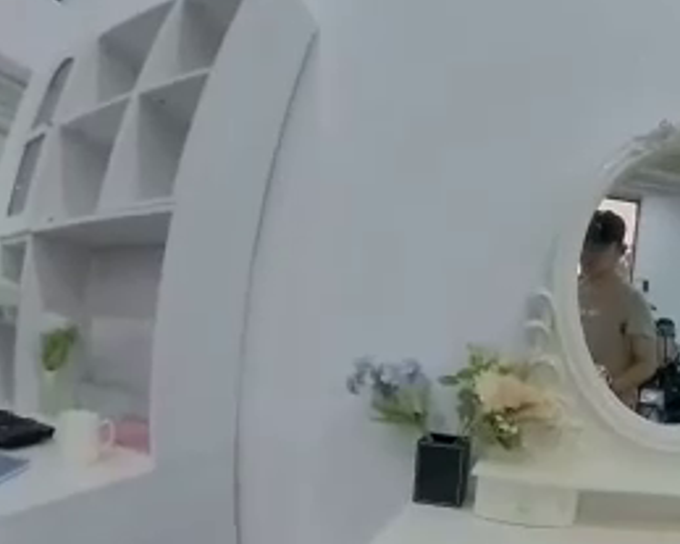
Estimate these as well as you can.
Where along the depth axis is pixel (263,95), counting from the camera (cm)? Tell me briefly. Pixel (263,95) sits 119.3 cm from the camera.
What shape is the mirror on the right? Oval or rounded
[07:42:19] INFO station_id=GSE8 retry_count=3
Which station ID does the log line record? The station ID recorded is GSE8.
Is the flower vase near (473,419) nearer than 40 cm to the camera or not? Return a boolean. false
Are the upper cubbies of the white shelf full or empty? Empty
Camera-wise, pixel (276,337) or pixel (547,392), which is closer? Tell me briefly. Weighing pixel (276,337) against pixel (547,392) for camera distance, the nearer is pixel (547,392).
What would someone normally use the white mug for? Drinking hot beverages
